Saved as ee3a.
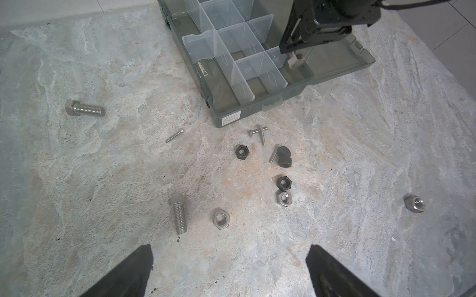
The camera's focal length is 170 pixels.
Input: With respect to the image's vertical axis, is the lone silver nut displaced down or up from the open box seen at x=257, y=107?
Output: down
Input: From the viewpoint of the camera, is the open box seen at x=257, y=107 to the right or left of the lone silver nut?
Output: left
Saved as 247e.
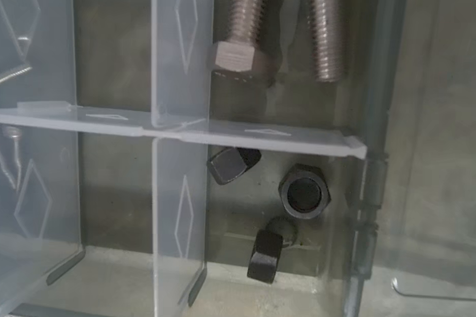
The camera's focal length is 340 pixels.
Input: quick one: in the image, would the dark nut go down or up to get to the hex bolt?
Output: up
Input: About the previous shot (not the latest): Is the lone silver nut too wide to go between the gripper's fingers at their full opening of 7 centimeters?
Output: no
